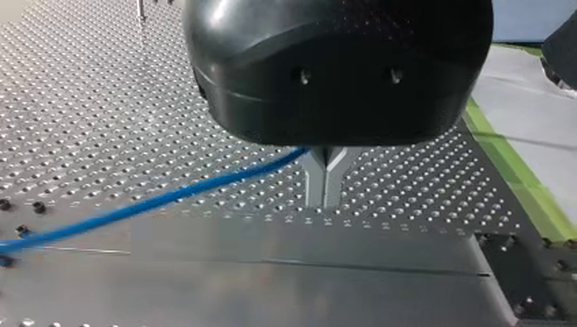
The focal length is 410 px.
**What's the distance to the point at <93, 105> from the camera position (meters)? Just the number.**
0.518

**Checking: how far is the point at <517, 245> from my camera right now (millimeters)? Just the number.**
420

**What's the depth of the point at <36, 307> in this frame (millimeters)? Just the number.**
299

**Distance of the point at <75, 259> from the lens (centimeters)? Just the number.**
33.6

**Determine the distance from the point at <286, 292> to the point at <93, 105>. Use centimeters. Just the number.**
35.4

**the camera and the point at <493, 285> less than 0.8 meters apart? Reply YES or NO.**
YES

